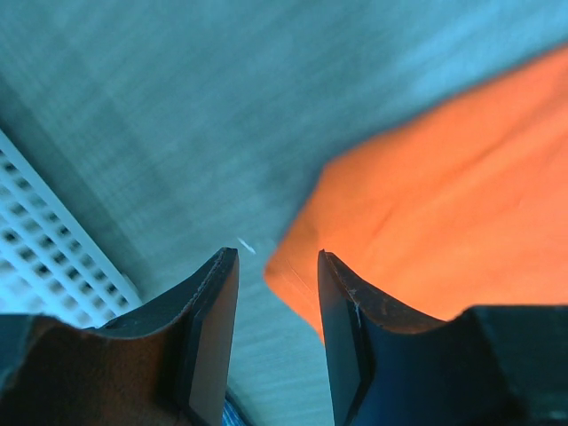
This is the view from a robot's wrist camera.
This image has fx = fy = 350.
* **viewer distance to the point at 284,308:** 20.7 cm.
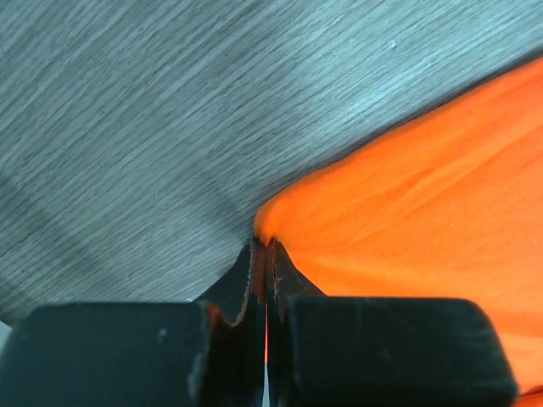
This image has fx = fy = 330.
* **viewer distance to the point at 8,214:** 14.7 cm.
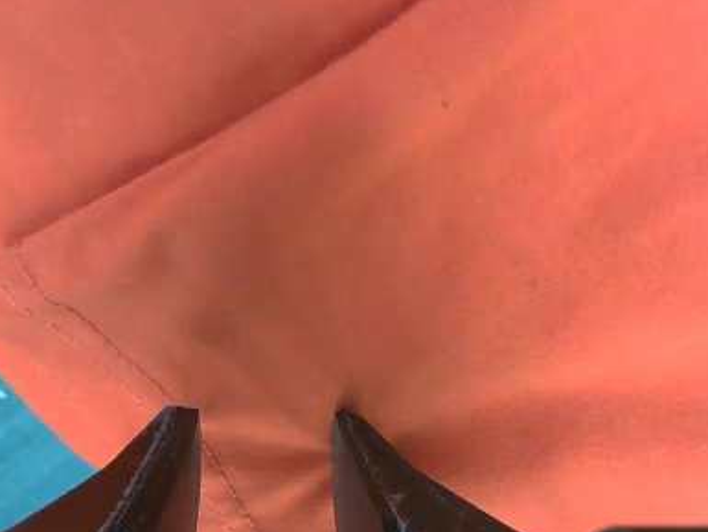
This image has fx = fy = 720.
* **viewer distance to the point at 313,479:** 15.4 cm.
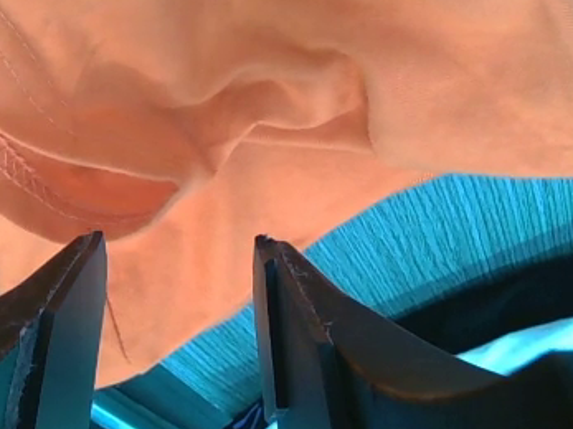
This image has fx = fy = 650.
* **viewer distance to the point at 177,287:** 22.6 cm.
